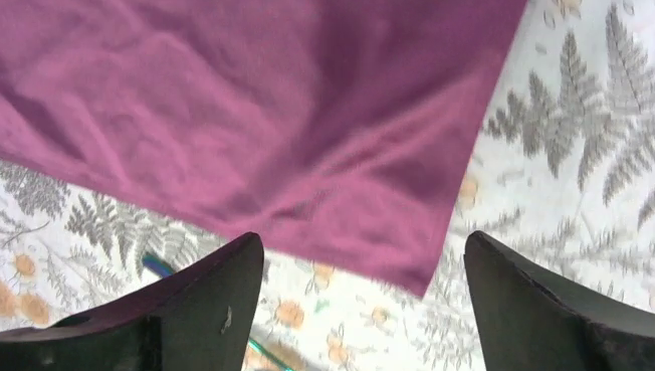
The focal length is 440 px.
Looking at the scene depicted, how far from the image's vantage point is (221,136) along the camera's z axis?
0.813 ft

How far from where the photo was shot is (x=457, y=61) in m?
0.190

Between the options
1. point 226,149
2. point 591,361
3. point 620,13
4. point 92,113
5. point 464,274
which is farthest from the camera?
point 92,113

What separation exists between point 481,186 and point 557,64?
6.3 centimetres

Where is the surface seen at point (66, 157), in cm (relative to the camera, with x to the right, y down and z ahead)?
(-16.8, -1.8, 29.5)

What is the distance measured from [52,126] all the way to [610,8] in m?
0.316

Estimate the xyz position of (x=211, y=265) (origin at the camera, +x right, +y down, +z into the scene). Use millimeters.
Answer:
(-29, 20, 111)

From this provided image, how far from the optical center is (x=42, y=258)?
0.339 meters

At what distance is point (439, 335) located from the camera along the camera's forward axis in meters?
0.238

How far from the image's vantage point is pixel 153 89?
0.254m

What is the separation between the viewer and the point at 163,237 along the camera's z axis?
0.946 feet

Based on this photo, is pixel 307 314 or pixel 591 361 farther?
pixel 307 314

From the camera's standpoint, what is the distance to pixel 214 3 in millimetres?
224

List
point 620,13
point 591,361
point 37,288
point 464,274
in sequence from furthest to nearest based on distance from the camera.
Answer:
1. point 37,288
2. point 464,274
3. point 620,13
4. point 591,361

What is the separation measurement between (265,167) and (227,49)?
6.4 cm

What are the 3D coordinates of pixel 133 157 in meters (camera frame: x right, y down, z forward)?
(-0.118, -0.017, 0.275)

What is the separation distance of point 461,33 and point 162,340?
0.170m

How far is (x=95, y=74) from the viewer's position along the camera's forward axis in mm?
266

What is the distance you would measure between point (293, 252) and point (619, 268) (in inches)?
6.63

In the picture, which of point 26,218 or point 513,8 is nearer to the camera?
point 513,8

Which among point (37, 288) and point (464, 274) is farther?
point (37, 288)

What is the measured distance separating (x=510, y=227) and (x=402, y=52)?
9.8 centimetres

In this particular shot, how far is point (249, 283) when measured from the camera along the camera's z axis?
0.397 feet
